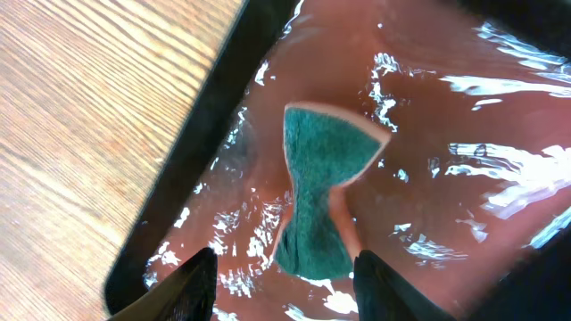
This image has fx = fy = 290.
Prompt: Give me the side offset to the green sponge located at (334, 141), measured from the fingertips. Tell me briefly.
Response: Something like 1.0 in to the right.

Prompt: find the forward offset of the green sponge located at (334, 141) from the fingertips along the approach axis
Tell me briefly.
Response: Approx. 2.7 in.

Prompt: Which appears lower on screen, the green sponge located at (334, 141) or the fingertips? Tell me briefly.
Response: The fingertips are lower in the photo.

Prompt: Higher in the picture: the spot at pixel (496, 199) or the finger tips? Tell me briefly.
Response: The spot at pixel (496, 199) is higher in the picture.

